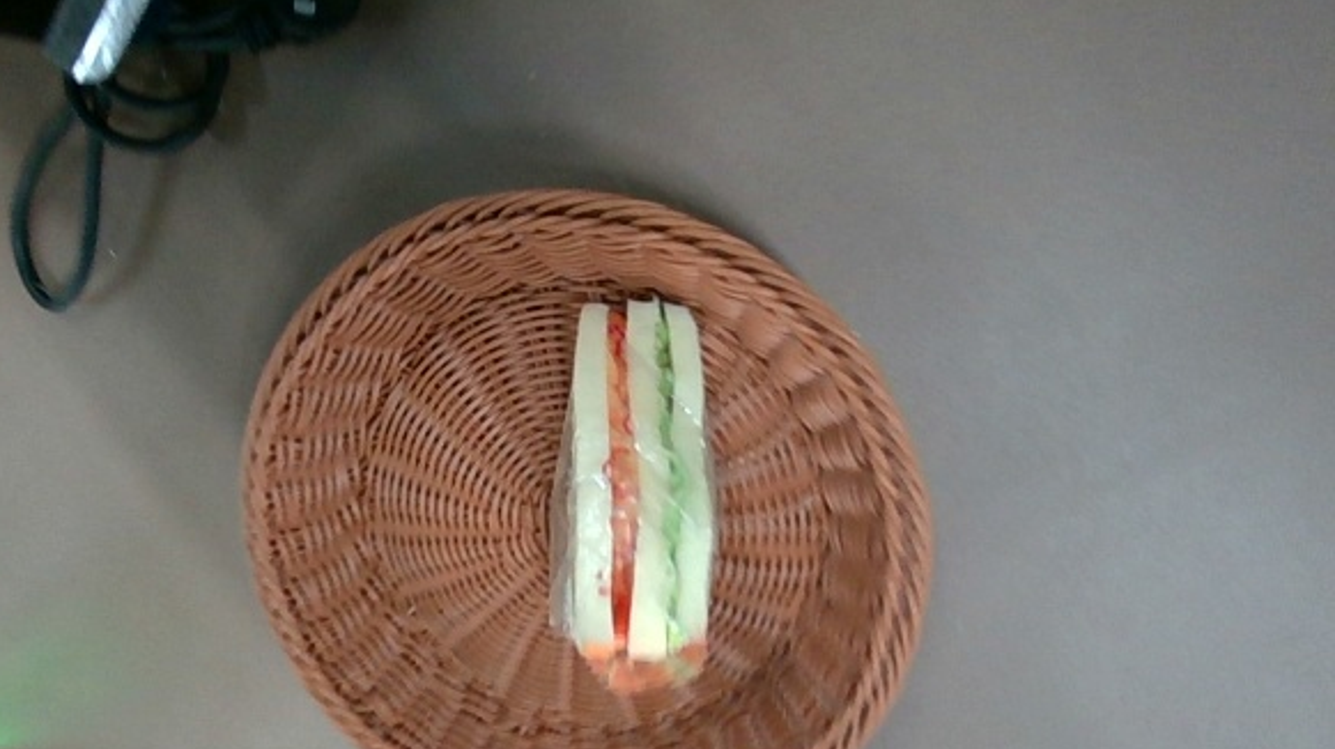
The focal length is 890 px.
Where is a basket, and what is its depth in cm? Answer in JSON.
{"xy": [336, 584], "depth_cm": 42.5}
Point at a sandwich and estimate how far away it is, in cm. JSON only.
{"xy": [637, 483], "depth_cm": 31.4}
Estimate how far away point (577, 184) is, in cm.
37.3
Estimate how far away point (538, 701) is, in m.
0.444
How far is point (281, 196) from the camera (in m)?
0.402
